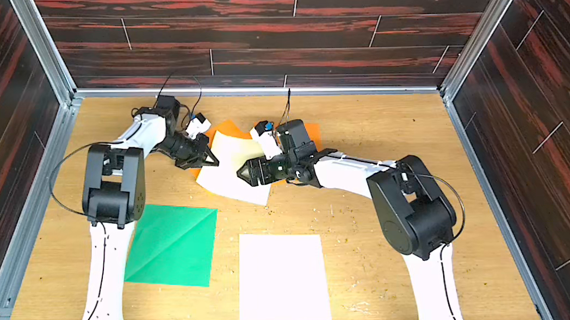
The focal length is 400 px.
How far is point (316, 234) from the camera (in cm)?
94.6
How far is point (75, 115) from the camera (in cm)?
120.0
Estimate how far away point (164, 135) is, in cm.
85.6
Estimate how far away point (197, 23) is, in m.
1.06
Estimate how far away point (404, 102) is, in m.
1.22
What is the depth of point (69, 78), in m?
1.24
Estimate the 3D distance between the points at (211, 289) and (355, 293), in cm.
31.1
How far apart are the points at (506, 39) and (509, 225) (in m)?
0.47
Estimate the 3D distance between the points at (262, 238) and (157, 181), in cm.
31.1
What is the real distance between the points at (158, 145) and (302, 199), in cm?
39.2
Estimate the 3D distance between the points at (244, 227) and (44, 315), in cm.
46.4
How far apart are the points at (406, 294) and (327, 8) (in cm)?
69.6
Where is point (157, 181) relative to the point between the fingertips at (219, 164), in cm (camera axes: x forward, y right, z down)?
-2.1, -16.1, 4.2
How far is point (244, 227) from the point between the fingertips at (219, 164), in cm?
18.8
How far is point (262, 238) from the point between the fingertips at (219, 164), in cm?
23.0
